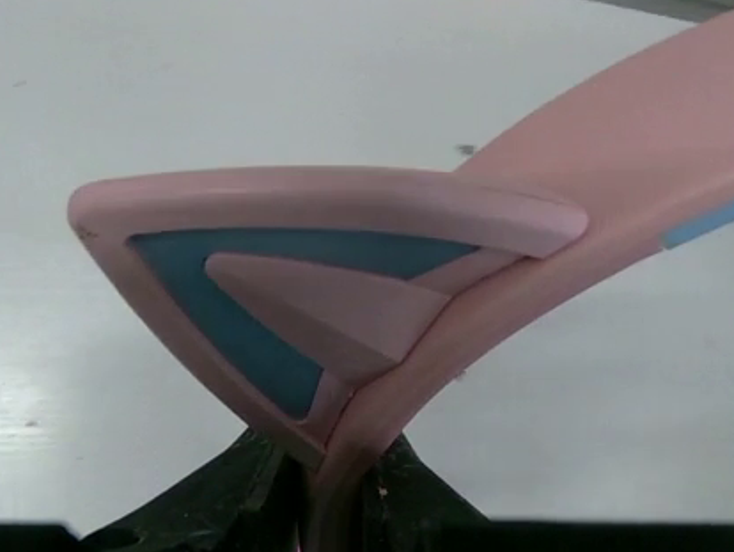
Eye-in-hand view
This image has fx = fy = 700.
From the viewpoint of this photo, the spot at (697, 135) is 7.7cm away.
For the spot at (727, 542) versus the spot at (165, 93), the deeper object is the spot at (165, 93).
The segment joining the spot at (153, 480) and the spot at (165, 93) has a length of 25.1cm.
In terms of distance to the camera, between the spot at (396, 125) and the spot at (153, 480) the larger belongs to the spot at (396, 125).
